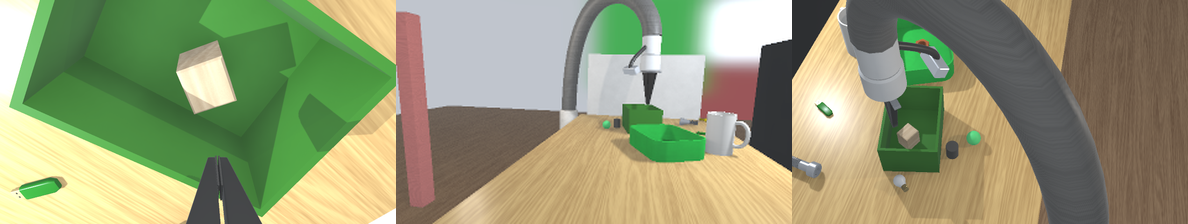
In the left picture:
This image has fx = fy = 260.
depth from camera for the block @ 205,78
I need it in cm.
16.9 centimetres
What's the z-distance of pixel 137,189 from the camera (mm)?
277 millimetres
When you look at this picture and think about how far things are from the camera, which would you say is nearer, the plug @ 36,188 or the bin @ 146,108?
The bin
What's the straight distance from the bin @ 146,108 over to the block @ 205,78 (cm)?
5.3 centimetres
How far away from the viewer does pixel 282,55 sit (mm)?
207 millimetres
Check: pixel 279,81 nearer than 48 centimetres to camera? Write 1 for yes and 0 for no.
1
